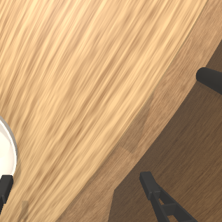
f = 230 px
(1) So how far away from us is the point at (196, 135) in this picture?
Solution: 763mm.
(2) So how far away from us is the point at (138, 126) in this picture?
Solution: 1169mm.
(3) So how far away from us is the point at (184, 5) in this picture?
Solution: 216mm.
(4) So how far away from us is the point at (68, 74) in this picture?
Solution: 250mm.
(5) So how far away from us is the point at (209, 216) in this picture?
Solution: 446mm.
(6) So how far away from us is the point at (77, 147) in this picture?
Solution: 274mm.
